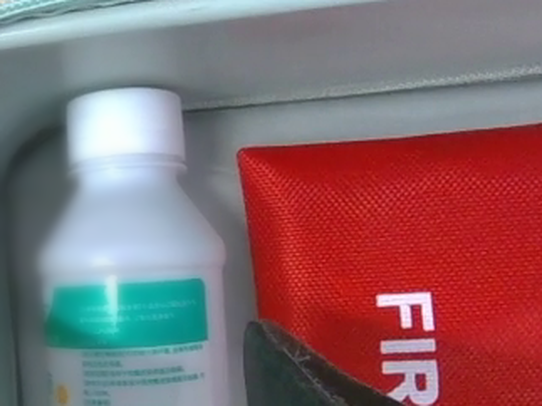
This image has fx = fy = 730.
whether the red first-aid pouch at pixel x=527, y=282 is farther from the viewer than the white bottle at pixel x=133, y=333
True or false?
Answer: True
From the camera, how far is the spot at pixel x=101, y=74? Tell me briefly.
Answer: Estimated at 16.0 cm.
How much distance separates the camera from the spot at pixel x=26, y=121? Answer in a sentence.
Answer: It's roughly 18.1 cm from the lens.
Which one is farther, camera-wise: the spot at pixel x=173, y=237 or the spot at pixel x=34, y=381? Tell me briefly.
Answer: Looks like the spot at pixel x=34, y=381.
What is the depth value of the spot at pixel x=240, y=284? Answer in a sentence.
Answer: It's roughly 20.2 cm from the lens.
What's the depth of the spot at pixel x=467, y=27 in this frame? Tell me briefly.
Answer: 16.1 cm from the camera.
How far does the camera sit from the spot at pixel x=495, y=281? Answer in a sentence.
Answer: It's about 18.6 cm away.
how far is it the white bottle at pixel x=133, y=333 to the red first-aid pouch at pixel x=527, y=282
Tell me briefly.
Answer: 9.4 cm or so.
